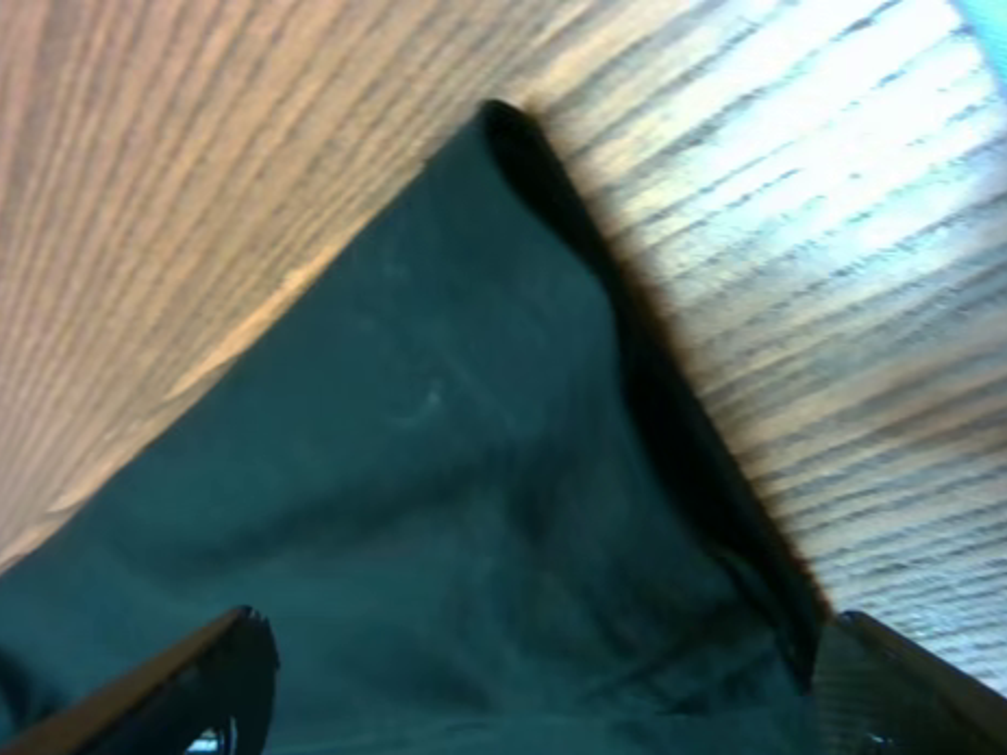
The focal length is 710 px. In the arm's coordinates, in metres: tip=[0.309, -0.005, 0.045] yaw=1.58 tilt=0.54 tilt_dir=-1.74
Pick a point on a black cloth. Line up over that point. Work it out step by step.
Black cloth: pixel (446, 481)
Spot straight below the gripper: (639, 538)
Offset right in the picture ~ -0.055 m
Offset up in the picture ~ -0.010 m (measured parallel to the ground, though from here the point appears above the landing spot)
Picture right, in the arm's axes = (cos(yaw), sin(yaw)) = (cos(1.58), sin(1.58)) = (-0.009, 1.000)
Picture up, in the arm's axes = (-sin(yaw), cos(yaw)) = (-1.000, -0.009)
Move = offset right * picture right + offset up * picture up = -0.055 * (-0.009, 1.000) + (-0.010) * (-1.000, -0.009) = (0.010, -0.055) m
New position = tip + move = (0.309, -0.005) + (0.010, -0.055) = (0.319, -0.060) m
Length of the move = sqrt(0.010**2 + (-0.055)**2) = 0.056 m
Lined up before moving (within 0.02 m)? 0.056 >= 0.02, so no
